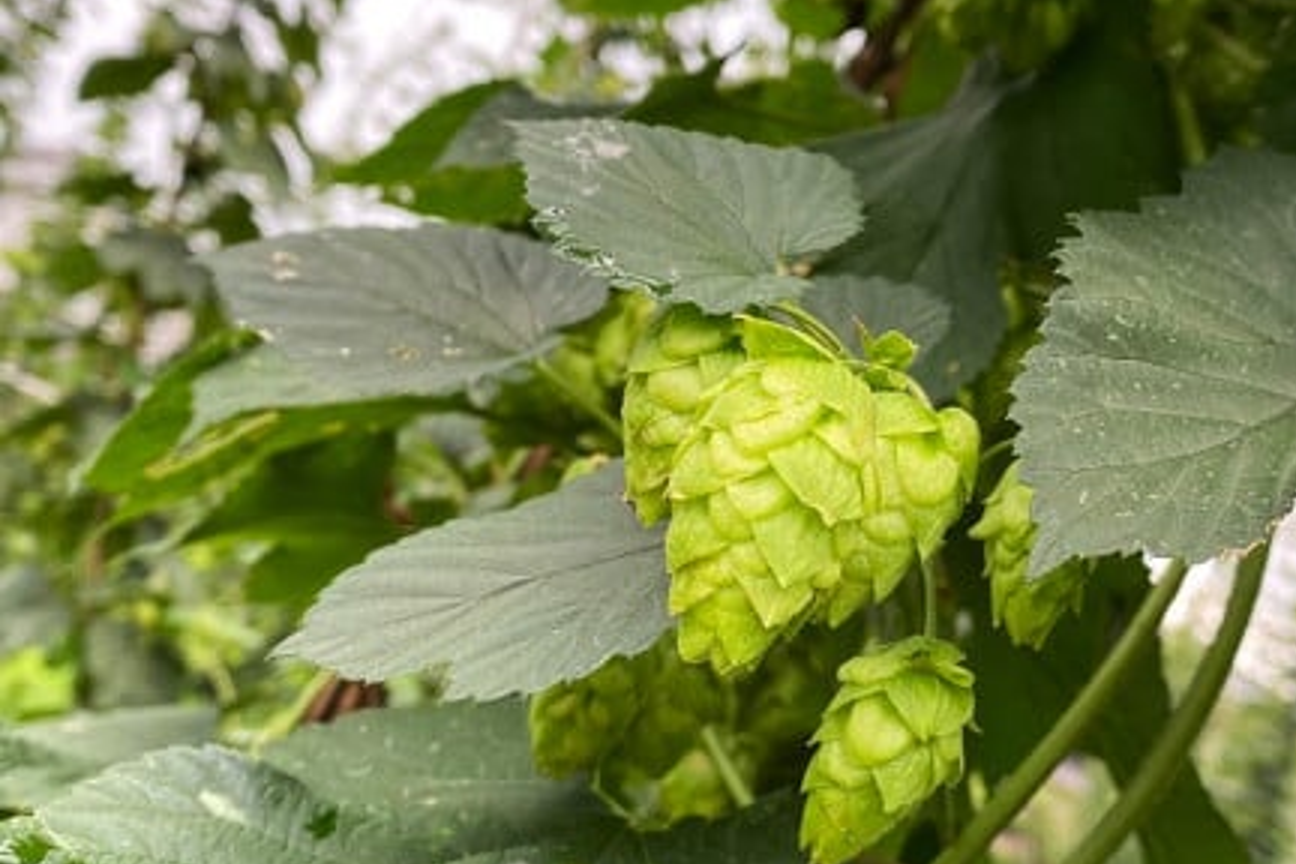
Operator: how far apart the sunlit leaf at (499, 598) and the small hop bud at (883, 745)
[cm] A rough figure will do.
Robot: 5
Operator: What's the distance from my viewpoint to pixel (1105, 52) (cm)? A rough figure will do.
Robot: 45
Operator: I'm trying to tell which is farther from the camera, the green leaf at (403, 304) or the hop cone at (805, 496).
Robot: green leaf
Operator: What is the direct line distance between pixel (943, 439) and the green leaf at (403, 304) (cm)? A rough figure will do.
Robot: 14
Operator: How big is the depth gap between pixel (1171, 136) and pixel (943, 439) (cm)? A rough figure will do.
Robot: 15
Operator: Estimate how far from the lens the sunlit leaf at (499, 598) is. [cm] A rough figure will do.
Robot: 32
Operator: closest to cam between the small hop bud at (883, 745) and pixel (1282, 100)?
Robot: small hop bud at (883, 745)
